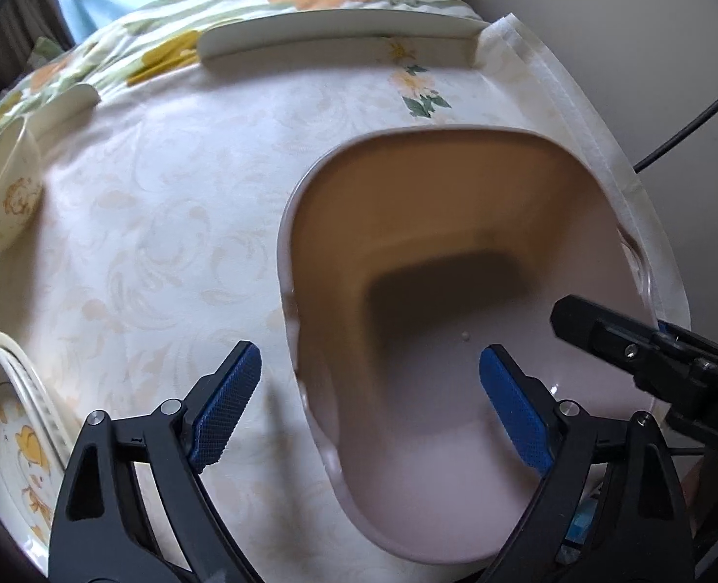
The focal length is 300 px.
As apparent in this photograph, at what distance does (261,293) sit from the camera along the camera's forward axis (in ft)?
0.51

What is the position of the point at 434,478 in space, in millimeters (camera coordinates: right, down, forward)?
(39, 102, 136)

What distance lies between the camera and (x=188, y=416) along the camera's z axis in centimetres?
7.0

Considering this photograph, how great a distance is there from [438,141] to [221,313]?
0.13m

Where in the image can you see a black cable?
[706, 114]

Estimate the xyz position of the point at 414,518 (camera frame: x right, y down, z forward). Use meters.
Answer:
(0.028, 0.124, 0.126)

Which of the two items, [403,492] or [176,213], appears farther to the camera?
[176,213]

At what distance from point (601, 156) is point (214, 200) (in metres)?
0.28

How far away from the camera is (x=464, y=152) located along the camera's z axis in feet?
0.37

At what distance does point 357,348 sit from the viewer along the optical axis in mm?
148

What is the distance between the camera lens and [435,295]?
160 millimetres

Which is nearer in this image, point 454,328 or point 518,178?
point 518,178

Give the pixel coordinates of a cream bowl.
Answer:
[10,196]

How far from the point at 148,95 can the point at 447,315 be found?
29.1 cm

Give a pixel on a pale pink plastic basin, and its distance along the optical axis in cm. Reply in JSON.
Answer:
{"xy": [450, 239], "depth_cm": 16.4}

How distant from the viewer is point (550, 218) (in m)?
0.14

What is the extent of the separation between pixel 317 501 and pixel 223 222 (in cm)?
16.5

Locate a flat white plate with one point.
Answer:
(13, 446)

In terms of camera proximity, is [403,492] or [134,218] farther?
[134,218]

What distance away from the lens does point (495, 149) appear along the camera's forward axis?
113mm

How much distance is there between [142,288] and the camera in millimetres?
146
